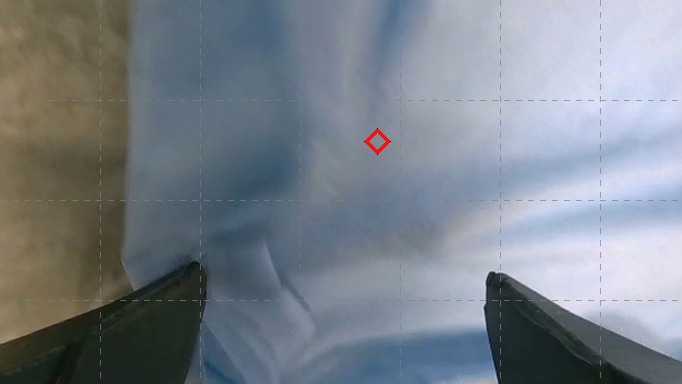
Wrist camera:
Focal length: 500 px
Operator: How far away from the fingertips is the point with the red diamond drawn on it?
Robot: 4.9 centimetres
